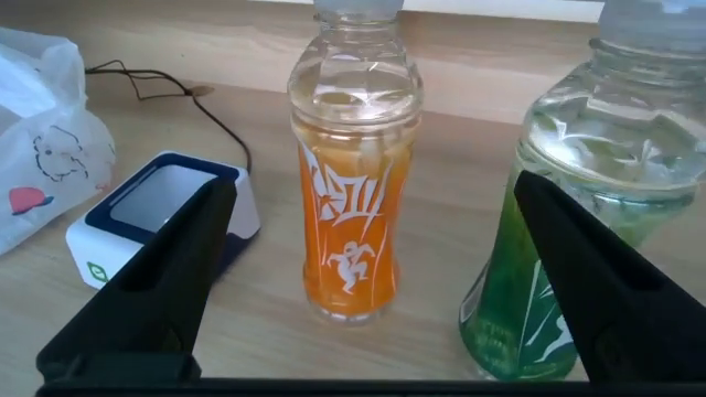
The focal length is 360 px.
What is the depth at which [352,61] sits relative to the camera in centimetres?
15.4

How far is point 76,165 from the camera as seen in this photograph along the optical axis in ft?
1.176

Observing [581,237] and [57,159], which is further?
[57,159]

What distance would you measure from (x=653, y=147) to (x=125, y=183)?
0.328m

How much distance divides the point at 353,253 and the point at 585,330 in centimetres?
13.6

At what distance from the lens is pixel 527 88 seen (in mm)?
490

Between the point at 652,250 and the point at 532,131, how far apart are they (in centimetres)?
28.4

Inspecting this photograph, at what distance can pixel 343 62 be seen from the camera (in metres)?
0.155

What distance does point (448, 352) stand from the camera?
247 mm

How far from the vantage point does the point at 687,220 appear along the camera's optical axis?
36.3 centimetres

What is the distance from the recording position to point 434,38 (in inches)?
18.99

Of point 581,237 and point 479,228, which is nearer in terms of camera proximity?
point 581,237

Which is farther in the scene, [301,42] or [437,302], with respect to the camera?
[301,42]

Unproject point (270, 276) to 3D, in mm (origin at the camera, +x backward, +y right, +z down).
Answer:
(-298, -66, 62)

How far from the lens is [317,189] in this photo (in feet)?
0.611

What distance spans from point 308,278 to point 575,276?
0.183 meters

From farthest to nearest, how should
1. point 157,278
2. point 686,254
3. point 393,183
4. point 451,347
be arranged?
point 686,254, point 451,347, point 393,183, point 157,278

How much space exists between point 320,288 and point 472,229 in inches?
6.95

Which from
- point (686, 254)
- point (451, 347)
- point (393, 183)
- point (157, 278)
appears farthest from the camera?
point (686, 254)

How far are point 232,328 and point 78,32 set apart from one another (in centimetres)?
68.9

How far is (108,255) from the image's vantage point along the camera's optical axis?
24.8 cm

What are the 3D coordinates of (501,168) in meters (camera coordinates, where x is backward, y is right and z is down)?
(-0.430, 0.178, -0.039)

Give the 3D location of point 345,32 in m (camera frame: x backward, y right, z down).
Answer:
(-0.152, -0.002, -0.071)
